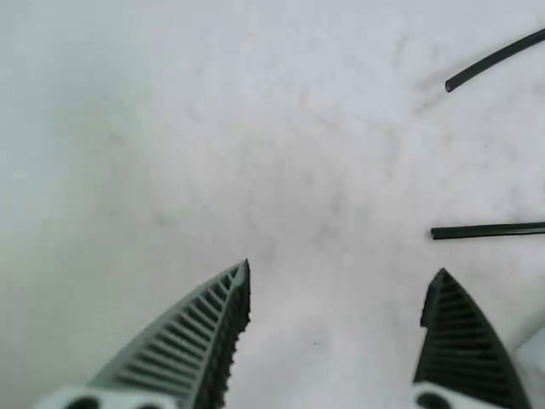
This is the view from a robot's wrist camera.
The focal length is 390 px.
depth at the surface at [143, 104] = 17 cm.
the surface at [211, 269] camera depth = 16 cm.
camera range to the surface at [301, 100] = 16 cm.
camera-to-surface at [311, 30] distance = 16 cm.
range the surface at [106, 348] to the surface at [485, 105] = 18 cm.
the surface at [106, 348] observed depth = 16 cm.
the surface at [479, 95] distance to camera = 15 cm.
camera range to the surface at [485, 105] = 15 cm.
